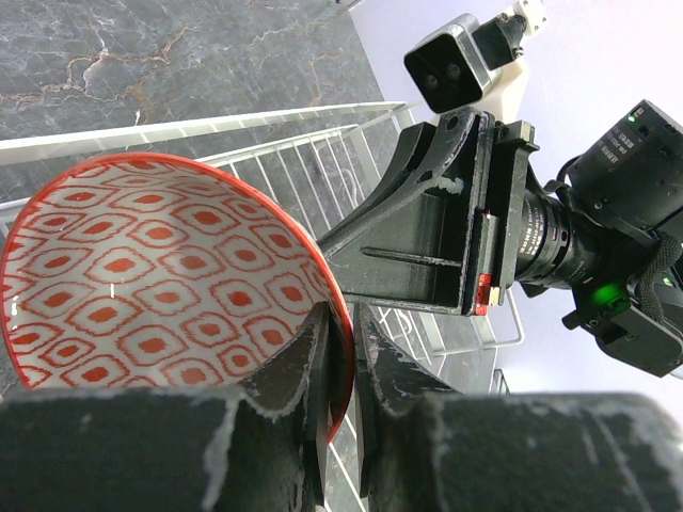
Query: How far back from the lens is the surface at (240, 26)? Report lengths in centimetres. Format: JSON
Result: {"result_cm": 39.0}
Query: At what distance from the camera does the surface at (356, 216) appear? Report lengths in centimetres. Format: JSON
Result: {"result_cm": 20.5}
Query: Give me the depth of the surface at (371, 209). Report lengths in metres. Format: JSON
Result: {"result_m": 0.209}
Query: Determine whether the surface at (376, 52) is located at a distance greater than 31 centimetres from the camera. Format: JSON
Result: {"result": true}
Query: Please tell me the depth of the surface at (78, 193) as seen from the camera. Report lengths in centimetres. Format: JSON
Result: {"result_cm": 13.3}
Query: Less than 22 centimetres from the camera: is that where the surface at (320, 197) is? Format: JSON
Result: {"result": false}
